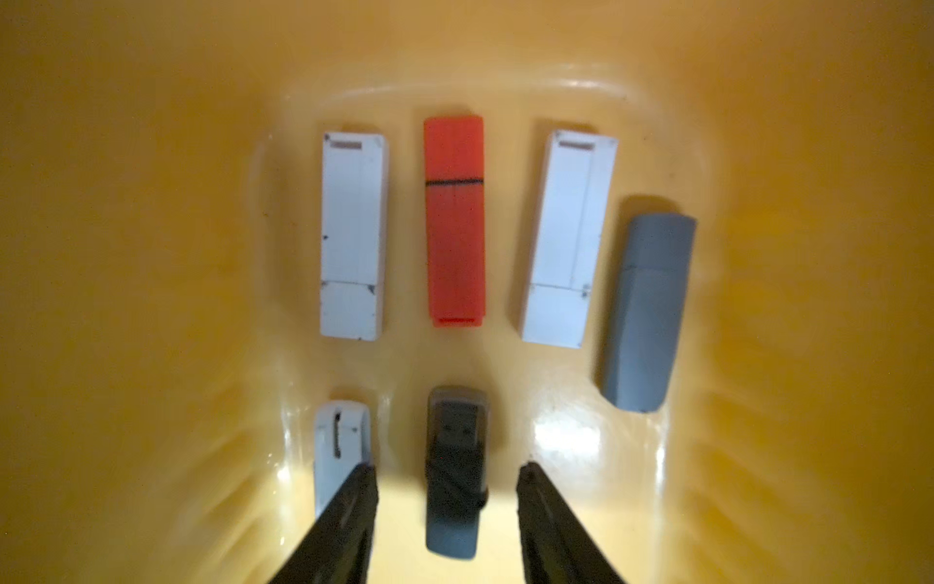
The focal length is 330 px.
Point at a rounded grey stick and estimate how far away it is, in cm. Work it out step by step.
Position in the image: (647, 314)
Edges: (629, 411), (663, 213)
Size in the image = √((663 - 629)² + (411 - 213)²) = 201 px
True size ≈ 5.5 cm
Depth = focal length · true size / size in the image = 330 · 5.5 / 201 = 9.0 cm
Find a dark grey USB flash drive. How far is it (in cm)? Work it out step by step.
Position in the image: (456, 469)
Edges: (425, 473), (485, 473)
Size in the image = 485 - 425 = 60 px
True size ≈ 1.8 cm
Depth = focal length · true size / size in the image = 330 · 1.8 / 60 = 9.9 cm
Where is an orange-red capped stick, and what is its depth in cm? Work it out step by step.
Position in the image: (456, 223)
Edges: (426, 221), (484, 220)
Size in the image = √((484 - 426)² + (221 - 220)²) = 58 px
True size ≈ 1.7 cm
Depth = focal length · true size / size in the image = 330 · 1.7 / 58 = 9.7 cm
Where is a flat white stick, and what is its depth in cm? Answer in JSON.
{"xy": [354, 237], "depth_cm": 9.4}
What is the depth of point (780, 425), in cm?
7.6
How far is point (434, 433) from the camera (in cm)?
10.1
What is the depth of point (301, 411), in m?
0.111
